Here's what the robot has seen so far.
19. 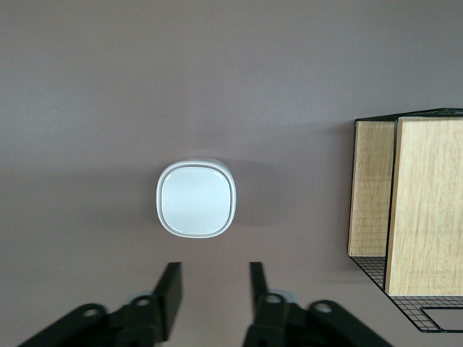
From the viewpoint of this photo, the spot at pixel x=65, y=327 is 93 mm away.
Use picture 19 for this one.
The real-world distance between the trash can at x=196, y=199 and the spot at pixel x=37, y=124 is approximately 397 mm.
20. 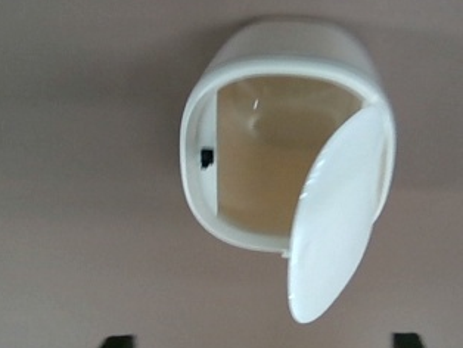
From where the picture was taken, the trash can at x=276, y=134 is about 489 mm away.
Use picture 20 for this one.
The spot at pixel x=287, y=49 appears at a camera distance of 339 mm.
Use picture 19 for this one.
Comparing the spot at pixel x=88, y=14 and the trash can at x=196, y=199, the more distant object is the spot at pixel x=88, y=14.
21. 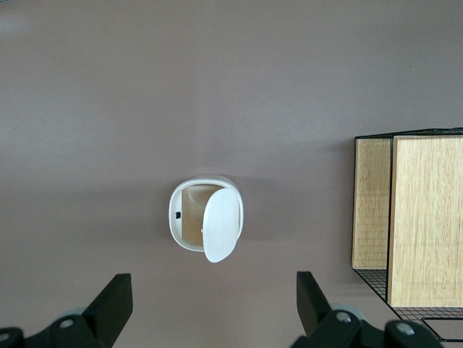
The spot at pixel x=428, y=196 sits 459 mm from the camera.
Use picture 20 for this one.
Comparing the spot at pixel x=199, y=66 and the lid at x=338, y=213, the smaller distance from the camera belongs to the lid at x=338, y=213.
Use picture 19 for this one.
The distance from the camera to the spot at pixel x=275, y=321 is 93 mm.
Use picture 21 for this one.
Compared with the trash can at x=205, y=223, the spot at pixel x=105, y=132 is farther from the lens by 196 mm.
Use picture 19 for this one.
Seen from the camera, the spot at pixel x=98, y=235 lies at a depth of 612 mm.
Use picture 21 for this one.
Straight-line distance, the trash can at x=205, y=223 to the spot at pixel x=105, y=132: 356 mm.
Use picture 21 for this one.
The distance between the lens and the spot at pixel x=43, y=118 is 619 mm.
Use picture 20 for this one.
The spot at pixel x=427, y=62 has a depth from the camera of 440 mm.
